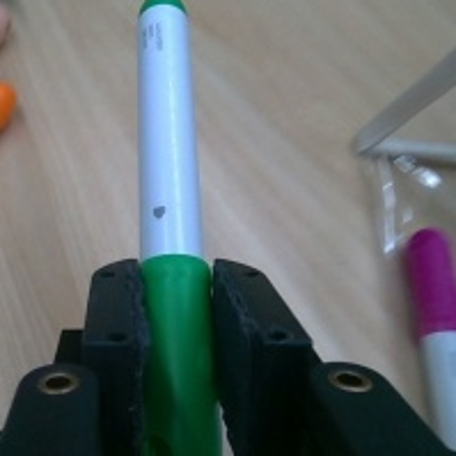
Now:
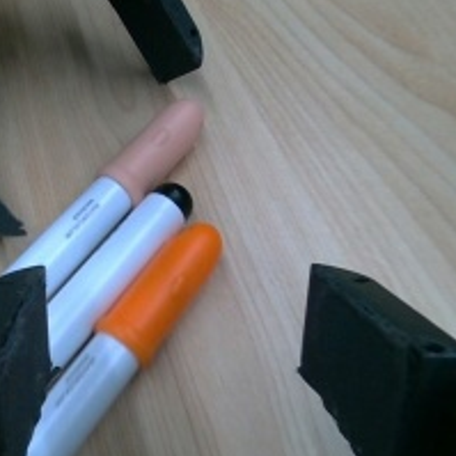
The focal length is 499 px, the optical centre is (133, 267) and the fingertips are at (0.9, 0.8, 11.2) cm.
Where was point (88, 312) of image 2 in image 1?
out of view
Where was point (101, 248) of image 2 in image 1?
out of view
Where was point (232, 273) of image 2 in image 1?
[29, 122]
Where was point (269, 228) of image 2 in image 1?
[60, 94]
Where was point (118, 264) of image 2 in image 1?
out of view
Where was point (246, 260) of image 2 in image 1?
[40, 115]
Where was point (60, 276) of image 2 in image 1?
out of view
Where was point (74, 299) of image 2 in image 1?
out of view
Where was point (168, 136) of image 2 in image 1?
out of view
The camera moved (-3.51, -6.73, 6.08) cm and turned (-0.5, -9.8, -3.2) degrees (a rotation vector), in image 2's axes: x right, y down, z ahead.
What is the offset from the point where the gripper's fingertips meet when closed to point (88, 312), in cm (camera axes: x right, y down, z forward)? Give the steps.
Same point in image 1: out of view, so can't triangulate
Estimated depth ≈ 13.5 cm
Right of the camera = (x - centre x) * depth / focal length = (88 - 133) * 13.5 / 499 = -1.2 cm
Down from the camera = (y - centre y) * depth / focal length = (312 - 267) * 13.5 / 499 = 1.2 cm
From the fingertips = (right, down, depth) - fingertips = (-1.2, 1.2, 13.5) - (0.9, 0.8, 11.2) = (-2.1, 0.4, 2.3) cm
Would the fingertips close on that exact spot? no
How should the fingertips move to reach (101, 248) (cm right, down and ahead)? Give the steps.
Same point in image 1: out of view, so can't triangulate
Estimated depth ≈ 14.6 cm
Right of the camera = (x - centre x) * depth / focal length = (101 - 133) * 14.6 / 499 = -0.9 cm
Down from the camera = (y - centre y) * depth / focal length = (248 - 267) * 14.6 / 499 = -0.6 cm
From the fingertips = (right, down, depth) - fingertips = (-0.9, -0.6, 14.6) - (0.9, 0.8, 11.2) = (-1.8, -1.4, 3.4) cm
Would the fingertips close on that exact spot? no
